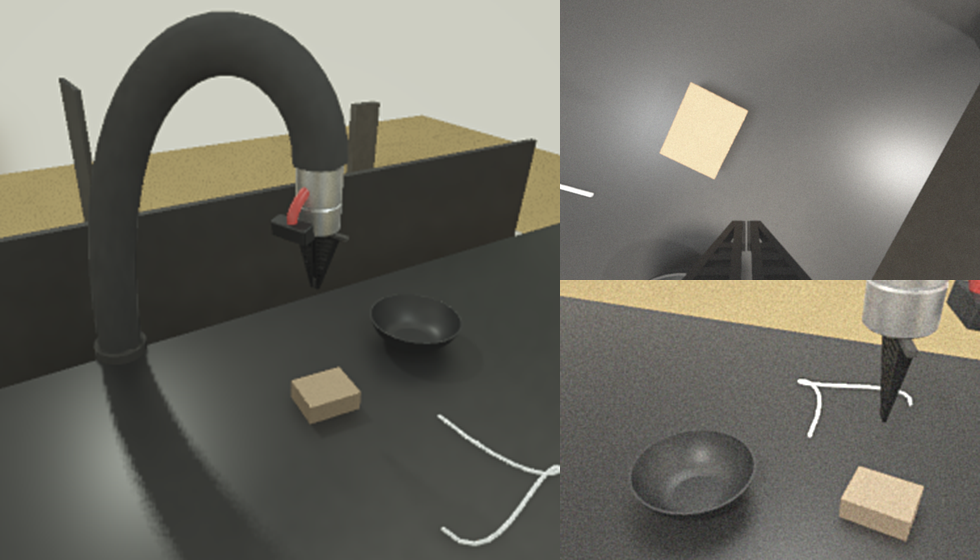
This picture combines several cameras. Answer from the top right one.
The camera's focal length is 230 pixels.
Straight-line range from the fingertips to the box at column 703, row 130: 0.156m.
